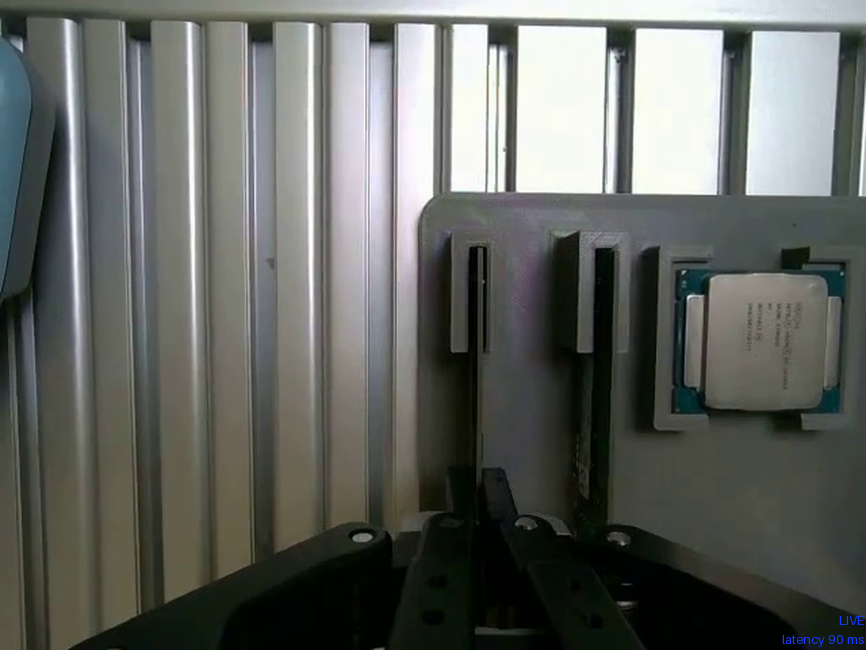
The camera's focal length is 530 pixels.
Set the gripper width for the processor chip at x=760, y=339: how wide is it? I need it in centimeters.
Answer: 3.8 centimeters
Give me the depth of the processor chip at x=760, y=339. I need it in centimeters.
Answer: 16.1 centimeters
